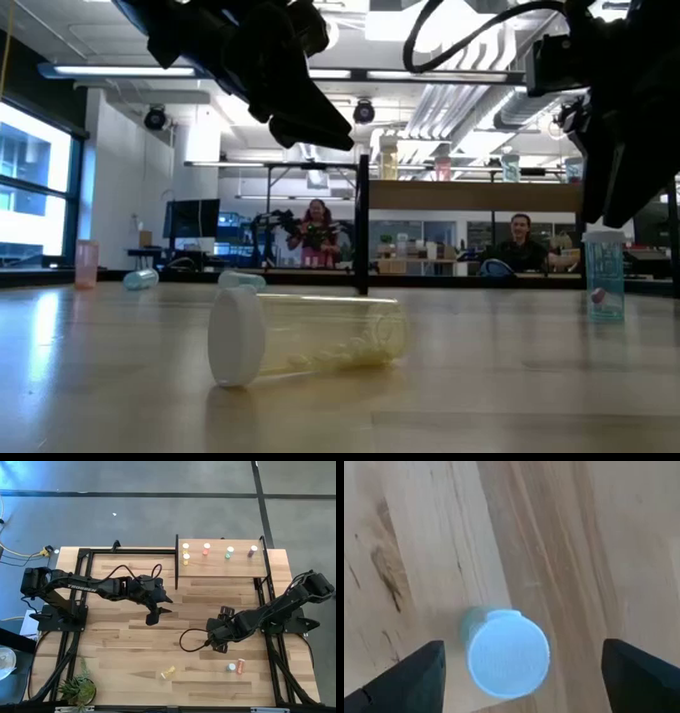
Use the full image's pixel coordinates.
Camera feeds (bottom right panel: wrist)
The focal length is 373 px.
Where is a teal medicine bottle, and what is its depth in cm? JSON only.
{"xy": [509, 656], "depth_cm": 11.6}
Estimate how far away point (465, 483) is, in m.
0.171
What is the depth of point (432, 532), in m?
0.169
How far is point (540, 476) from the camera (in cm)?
17.7
